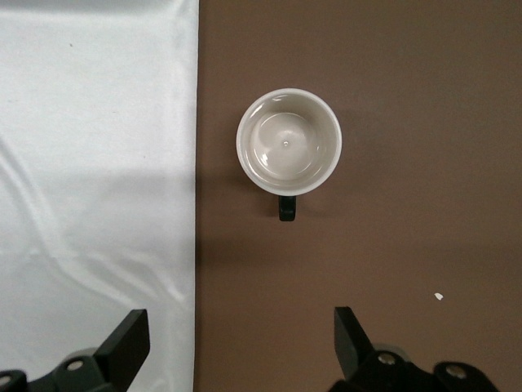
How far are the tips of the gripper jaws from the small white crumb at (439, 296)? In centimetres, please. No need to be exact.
Approx. 32 centimetres

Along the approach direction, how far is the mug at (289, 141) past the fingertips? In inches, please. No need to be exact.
Approx. 8 inches

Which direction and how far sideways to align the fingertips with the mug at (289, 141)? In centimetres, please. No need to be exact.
Right by 4 centimetres

